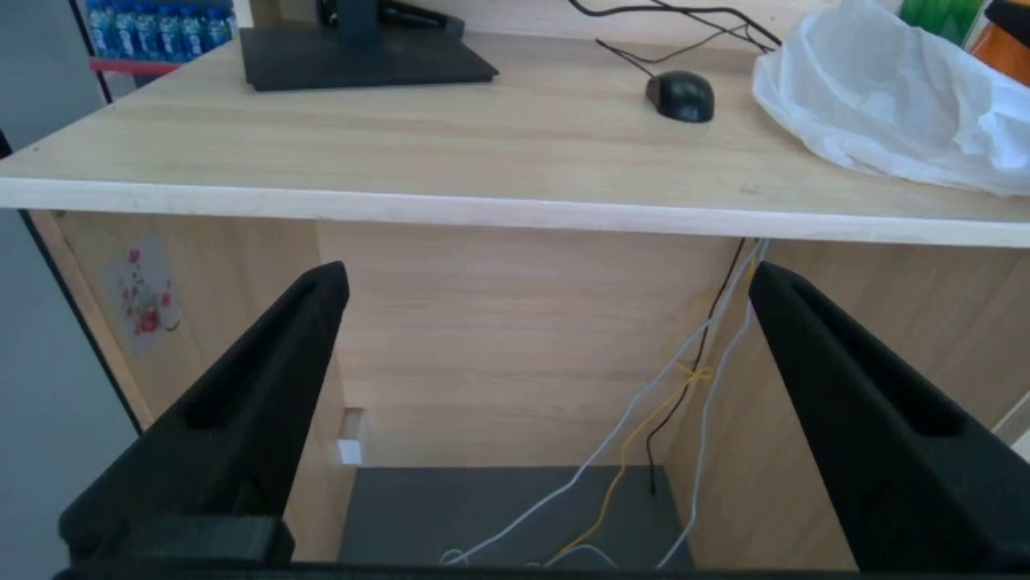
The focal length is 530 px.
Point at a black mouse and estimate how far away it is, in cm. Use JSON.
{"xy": [681, 94], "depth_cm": 46.1}
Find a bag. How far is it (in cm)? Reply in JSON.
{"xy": [892, 103], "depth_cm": 36.9}
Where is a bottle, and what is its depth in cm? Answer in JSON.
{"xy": [169, 26], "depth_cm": 150.9}
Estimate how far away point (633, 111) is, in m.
0.472
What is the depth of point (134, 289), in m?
0.424
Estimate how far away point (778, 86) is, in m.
0.455
